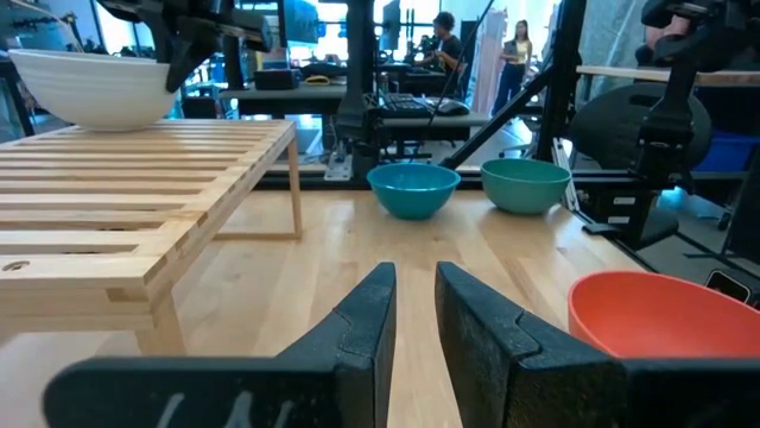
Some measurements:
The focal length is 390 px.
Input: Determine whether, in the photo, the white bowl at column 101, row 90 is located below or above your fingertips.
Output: In the photo, the white bowl at column 101, row 90 is above the fingertips.
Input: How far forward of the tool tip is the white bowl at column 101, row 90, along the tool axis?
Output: 26.7 cm along the approach axis.
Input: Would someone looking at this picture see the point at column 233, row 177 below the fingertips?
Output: No.
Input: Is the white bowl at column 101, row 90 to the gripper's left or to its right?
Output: From what I can see, left.
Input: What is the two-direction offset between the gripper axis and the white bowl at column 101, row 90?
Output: Move the gripper 26.8 cm to the left and 4.6 cm up.
